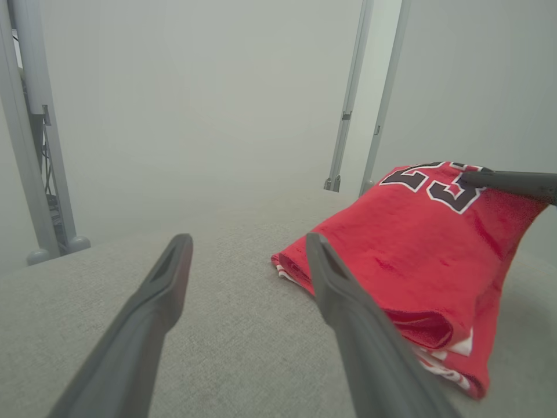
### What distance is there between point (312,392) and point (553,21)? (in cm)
About 100.5 centimetres.

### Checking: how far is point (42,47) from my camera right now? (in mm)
About 425 millimetres.

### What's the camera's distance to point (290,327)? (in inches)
About 8.8 inches.

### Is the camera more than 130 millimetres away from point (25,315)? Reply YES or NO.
YES.

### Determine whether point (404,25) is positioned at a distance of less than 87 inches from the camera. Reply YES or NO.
YES.

